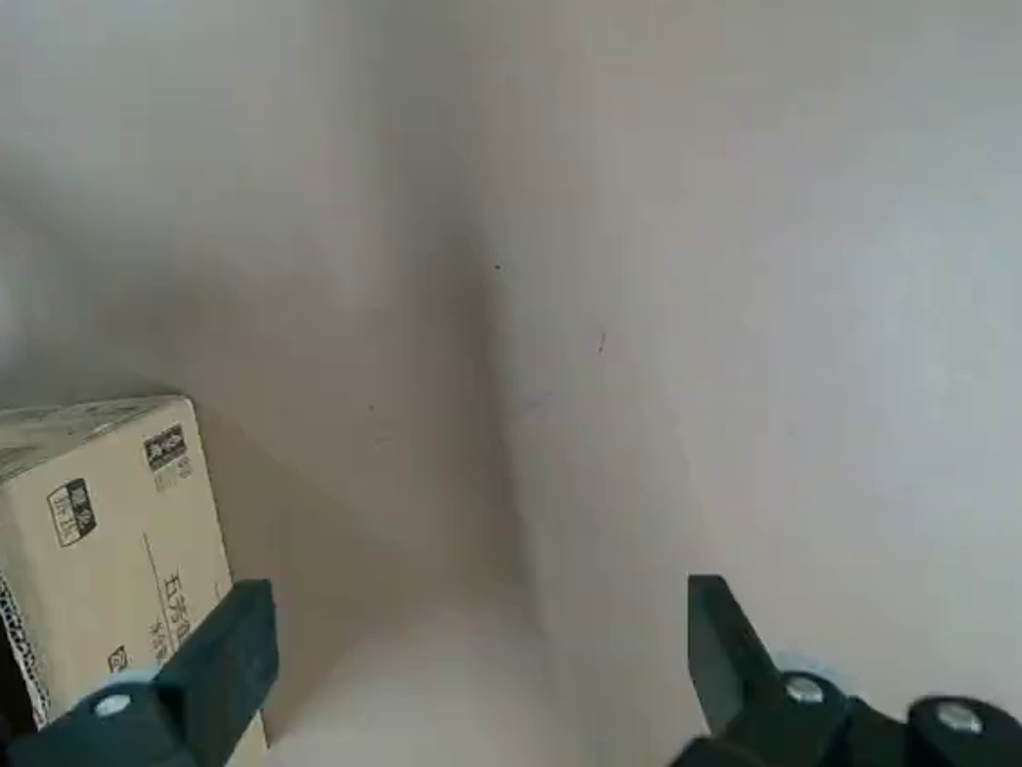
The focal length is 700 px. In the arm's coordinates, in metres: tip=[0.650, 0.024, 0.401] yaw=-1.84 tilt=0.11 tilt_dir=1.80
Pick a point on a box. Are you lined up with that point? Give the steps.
Box: at (87, 558)
Spot straight below the gripper: (565, 323)
Error right in the picture ~ -0.295 m
Error up in the picture ~ -0.129 m
Picture right, in the arm's axes = (cos(yaw), sin(yaw)) = (cos(-1.84), sin(-1.84)) = (-0.266, -0.964)
Picture up, in the arm's axes = (-sin(yaw), cos(yaw)) = (0.964, -0.266)
Move = error right * picture right + error up * picture up = -0.295 * (-0.266, -0.964) + (-0.129) * (0.964, -0.266) = (-0.046, 0.319) m
Goal = tip + move = (0.650, 0.024) + (-0.046, 0.319) = (0.604, 0.343) m
Length of the move = sqrt((-0.046)**2 + 0.319**2) = 0.322 m
Lined up (within 0.02 m)? 0.322 >= 0.02, so no
